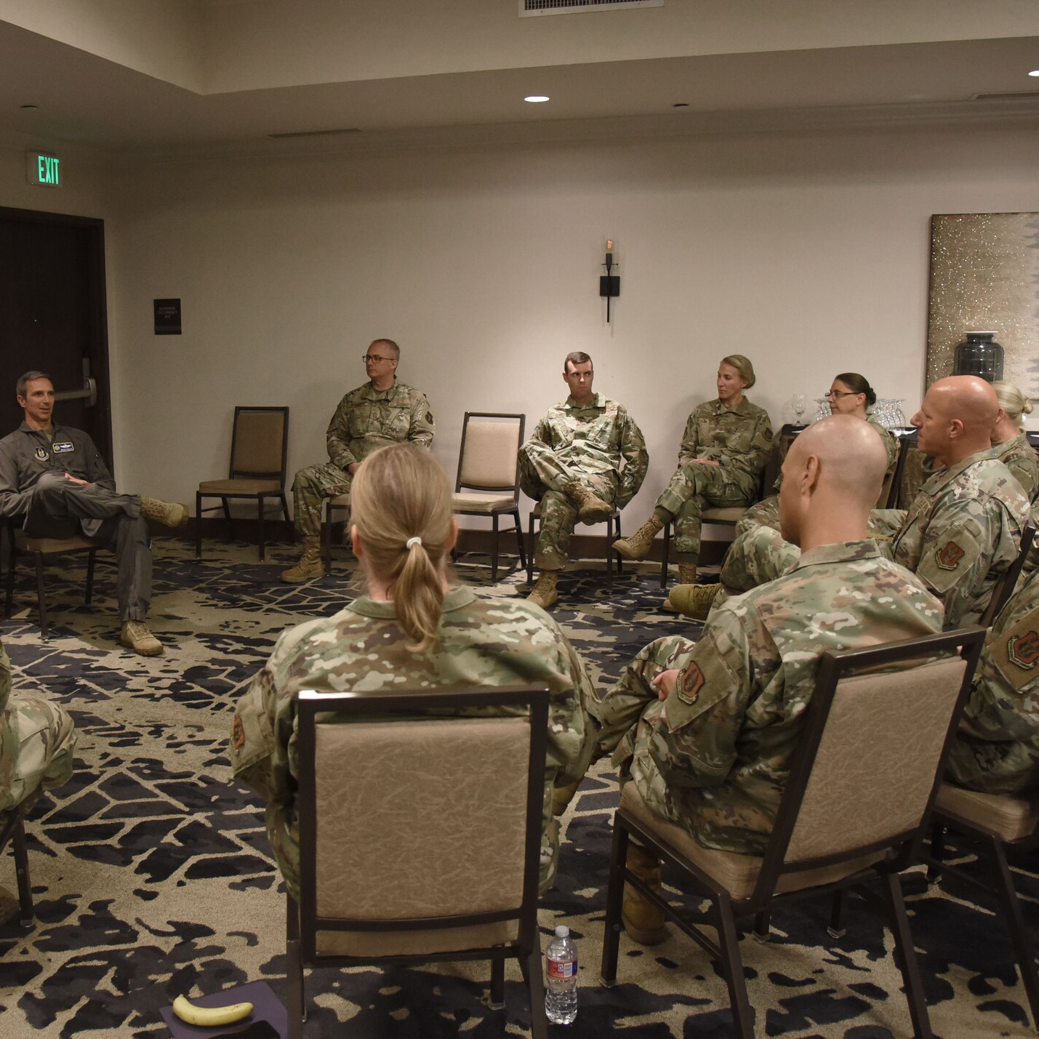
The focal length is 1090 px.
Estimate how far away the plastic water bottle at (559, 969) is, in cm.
227.1
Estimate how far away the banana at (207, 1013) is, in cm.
223.8
